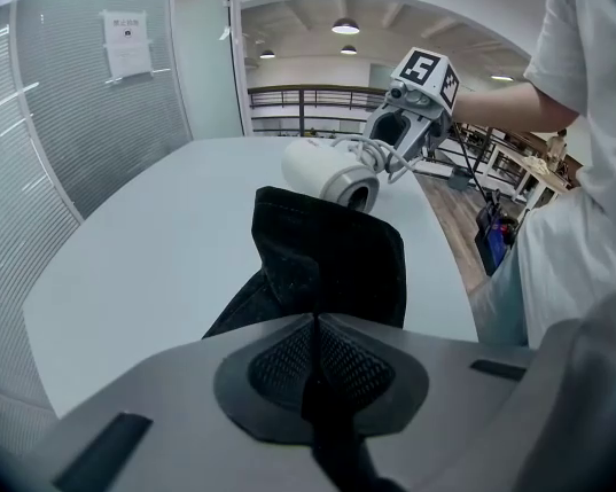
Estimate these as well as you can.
**How far is it from the surface at (438,297) over to the surface at (247,234), in meters?**
0.3m.

**What is the Euclidean distance between the surface at (351,83) and the surface at (308,130), in meters?**
3.1m.

**what is the distance from camera to the surface at (351,83) minus the distance to the surface at (226,78)
Use meters.**
2.0m.

**distance from camera to the surface at (451,219), in meters?**
1.3m.

**Does the gap between the lens and the surface at (308,130) exceed 3m? Yes or no?**
No.

